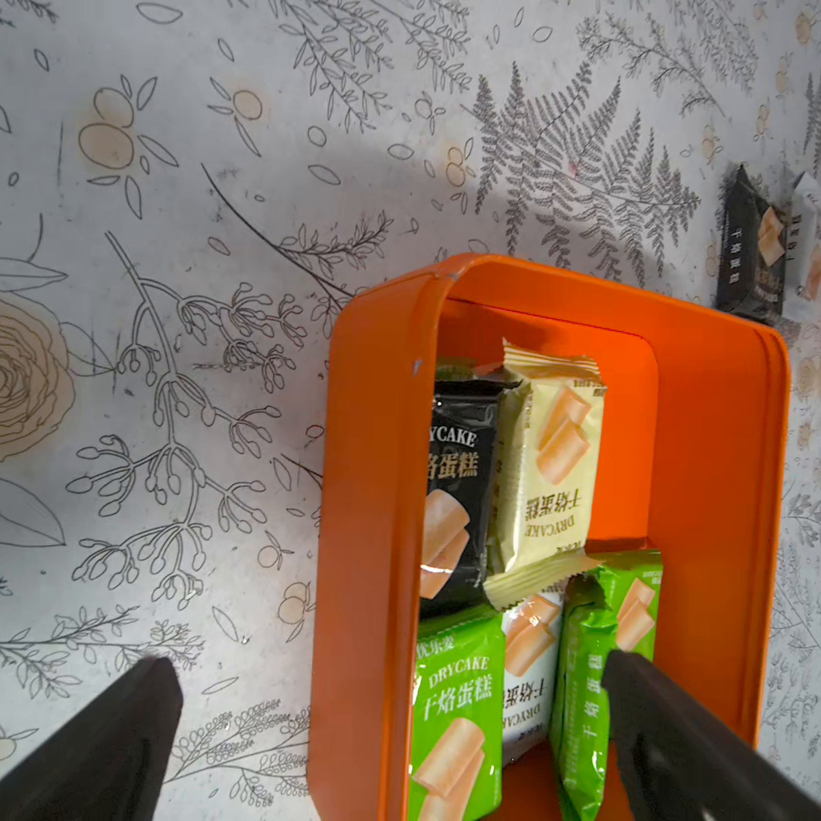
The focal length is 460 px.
Input: Range to the orange storage box at pixel (356, 498)?
Output: about 13.5 cm
Input: Give the lateral move that would center the gripper on the orange storage box at pixel (356, 498).
Output: 0.7 cm left
Input: What is the up/down distance the TCP must travel in the tool frame to align with the orange storage box at pixel (356, 498)?
Output: 0.6 cm up
